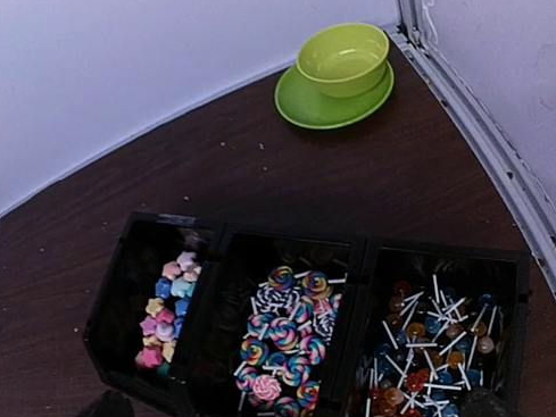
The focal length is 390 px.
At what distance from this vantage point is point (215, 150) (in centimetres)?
49.6

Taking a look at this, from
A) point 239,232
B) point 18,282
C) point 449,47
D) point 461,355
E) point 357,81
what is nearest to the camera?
point 461,355

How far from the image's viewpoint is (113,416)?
0.085 m

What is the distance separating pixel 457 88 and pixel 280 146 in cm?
24.9

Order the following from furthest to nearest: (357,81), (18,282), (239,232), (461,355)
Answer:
(18,282) → (357,81) → (239,232) → (461,355)

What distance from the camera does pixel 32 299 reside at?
490 millimetres

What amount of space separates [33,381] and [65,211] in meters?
0.268

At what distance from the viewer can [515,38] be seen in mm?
300

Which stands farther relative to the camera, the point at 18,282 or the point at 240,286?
the point at 18,282

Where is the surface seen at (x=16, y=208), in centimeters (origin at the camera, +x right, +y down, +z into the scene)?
(-50.5, -0.1, 62.8)

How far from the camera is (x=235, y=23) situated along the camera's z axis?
0.486 metres

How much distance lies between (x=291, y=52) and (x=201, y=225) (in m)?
0.330

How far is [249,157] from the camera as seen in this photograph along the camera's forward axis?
0.468m

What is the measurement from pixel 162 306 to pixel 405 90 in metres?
0.376

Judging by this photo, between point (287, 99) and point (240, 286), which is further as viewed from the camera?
point (287, 99)

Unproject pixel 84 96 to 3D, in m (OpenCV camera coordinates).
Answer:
(-0.294, -0.170, 0.520)

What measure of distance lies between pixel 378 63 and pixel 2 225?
712 mm

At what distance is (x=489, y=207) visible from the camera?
0.331m

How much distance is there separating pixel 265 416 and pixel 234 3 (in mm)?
482

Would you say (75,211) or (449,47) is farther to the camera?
(75,211)

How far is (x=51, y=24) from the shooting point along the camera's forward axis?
417mm

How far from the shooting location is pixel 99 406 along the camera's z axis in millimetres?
81

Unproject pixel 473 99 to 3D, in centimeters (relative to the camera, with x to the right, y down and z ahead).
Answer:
(25.3, -14.2, 44.3)
